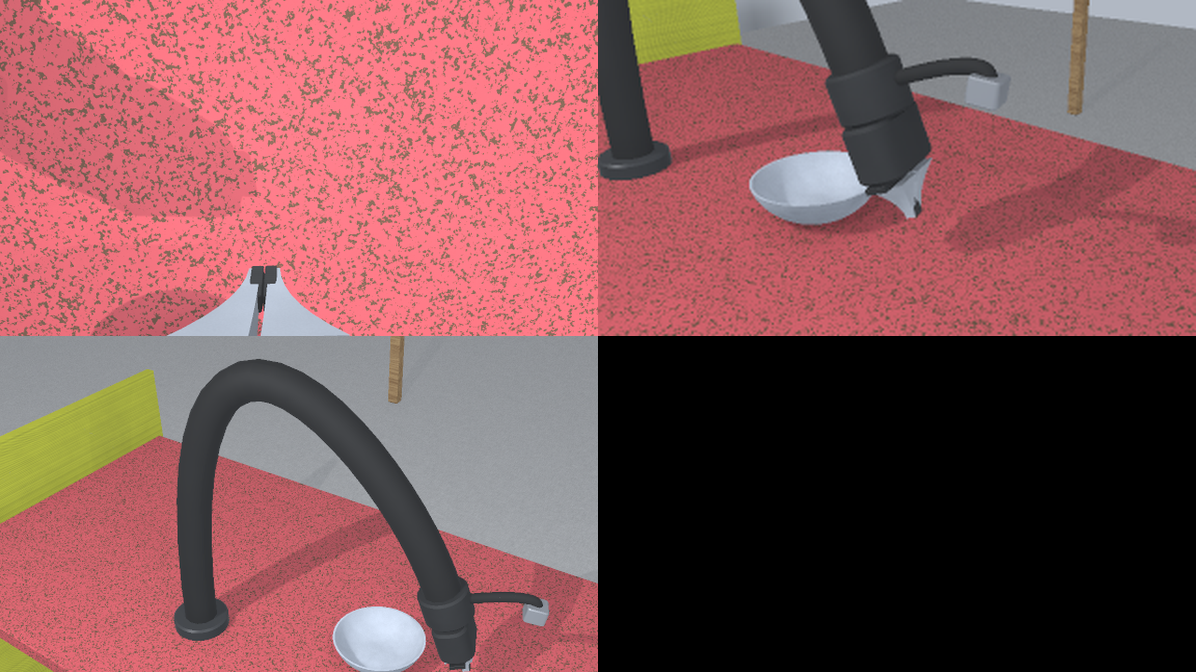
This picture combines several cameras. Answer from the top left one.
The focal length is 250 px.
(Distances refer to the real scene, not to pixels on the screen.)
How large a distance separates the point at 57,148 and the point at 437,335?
0.279 m

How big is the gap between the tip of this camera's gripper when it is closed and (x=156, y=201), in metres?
0.085

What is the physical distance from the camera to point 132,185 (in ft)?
0.512

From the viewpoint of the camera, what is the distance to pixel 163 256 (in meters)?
0.164

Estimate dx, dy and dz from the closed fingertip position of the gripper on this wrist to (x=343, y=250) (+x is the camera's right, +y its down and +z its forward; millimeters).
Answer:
(48, 1, 38)

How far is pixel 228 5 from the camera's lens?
0.463ft

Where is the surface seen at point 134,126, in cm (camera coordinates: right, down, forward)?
(-9.9, -2.5, 15.0)

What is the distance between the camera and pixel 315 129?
15.4 cm

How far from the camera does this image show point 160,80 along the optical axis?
0.147 metres

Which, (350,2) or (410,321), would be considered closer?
(350,2)

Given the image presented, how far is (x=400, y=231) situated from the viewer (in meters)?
0.166

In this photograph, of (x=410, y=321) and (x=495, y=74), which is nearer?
(x=495, y=74)

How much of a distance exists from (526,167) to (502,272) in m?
0.073

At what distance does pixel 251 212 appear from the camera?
6.34 inches

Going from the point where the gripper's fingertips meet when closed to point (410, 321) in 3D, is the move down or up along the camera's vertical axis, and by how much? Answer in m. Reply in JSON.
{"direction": "down", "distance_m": 0.054}

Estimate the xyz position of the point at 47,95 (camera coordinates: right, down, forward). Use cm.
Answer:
(-14.6, -4.3, 14.6)

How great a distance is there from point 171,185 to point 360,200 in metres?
0.120

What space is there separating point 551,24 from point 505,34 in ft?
0.092

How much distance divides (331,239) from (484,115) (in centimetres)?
12.4

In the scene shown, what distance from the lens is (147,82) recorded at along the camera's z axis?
5.77 inches

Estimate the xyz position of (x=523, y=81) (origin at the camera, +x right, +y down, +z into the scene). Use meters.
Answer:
(0.137, -0.053, 0.153)

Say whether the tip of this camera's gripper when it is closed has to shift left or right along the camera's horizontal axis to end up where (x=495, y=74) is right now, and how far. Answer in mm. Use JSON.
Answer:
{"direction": "right", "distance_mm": 137}

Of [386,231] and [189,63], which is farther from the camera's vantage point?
[386,231]

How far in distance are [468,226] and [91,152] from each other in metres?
0.244

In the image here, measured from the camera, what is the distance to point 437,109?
154mm
